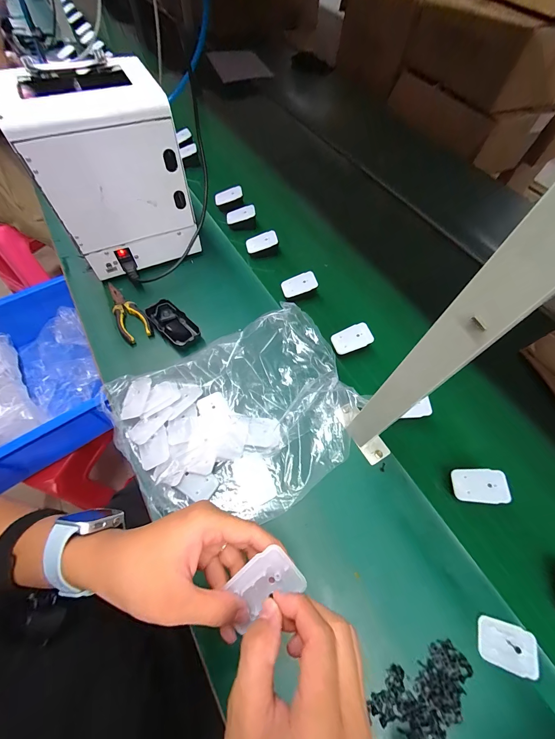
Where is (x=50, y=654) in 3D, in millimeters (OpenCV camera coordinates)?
(-222, 279, 292)

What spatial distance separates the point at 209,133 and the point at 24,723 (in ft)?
4.38

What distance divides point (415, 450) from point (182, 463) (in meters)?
0.36

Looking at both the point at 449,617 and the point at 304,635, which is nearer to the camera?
the point at 304,635

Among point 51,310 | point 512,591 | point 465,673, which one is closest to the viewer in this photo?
point 465,673

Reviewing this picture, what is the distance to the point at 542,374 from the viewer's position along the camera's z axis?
1.819 feet

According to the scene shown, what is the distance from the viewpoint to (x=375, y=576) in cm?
37.8

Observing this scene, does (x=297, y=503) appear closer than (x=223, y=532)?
No

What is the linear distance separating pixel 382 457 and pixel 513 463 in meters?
0.22

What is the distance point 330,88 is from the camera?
3.586ft

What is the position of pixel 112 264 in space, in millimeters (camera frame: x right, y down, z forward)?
(-317, -201, 564)

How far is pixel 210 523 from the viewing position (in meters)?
0.24

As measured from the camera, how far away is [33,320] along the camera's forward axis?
760 millimetres

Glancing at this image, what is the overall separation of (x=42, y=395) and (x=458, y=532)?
0.91 m

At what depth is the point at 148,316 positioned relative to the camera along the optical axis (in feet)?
1.77

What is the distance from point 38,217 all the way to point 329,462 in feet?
4.11

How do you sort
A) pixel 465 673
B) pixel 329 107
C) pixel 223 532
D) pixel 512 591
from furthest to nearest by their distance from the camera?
pixel 329 107
pixel 512 591
pixel 465 673
pixel 223 532

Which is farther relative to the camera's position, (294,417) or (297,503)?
(294,417)

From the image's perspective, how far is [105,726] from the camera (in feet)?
0.92

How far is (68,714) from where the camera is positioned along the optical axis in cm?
27.8

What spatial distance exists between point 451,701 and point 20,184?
1511 mm

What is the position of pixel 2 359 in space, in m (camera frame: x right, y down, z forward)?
(-0.665, -0.023, 0.714)

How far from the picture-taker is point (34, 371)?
0.76 m
